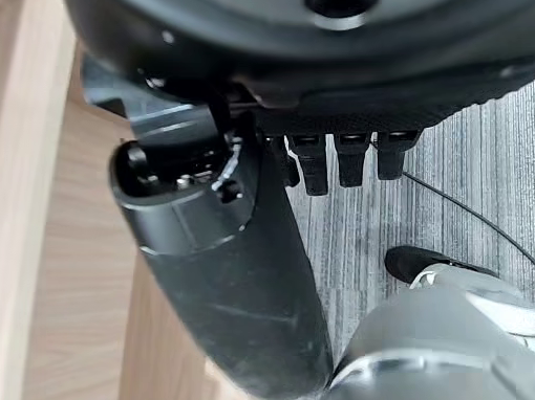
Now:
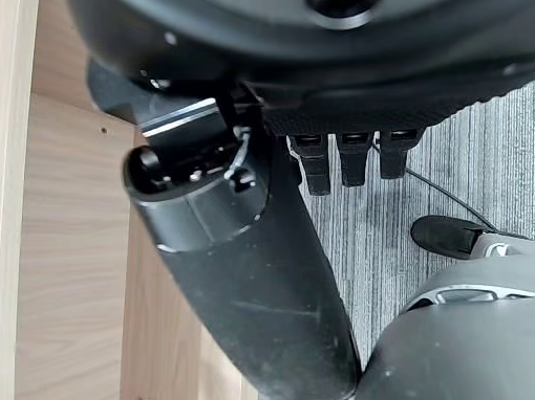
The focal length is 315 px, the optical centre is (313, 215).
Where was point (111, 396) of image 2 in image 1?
out of view
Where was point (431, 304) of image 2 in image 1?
moved
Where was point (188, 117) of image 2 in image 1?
moved
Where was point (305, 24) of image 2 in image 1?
on the gripper
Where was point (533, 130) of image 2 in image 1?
out of view
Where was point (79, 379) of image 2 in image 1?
[76, 395]
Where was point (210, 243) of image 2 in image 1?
moved
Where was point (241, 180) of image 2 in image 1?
moved
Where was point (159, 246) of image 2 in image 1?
on the gripper
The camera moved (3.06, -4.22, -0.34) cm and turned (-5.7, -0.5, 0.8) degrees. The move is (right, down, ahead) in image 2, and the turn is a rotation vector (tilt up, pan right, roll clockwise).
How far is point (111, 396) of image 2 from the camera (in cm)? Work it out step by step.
In image 1: out of view, so can't triangulate
Depth by eye ≈ 66.8 cm
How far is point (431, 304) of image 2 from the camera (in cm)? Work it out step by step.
In image 1: it moved, so can't triangulate
Depth by eye ≈ 13.7 cm
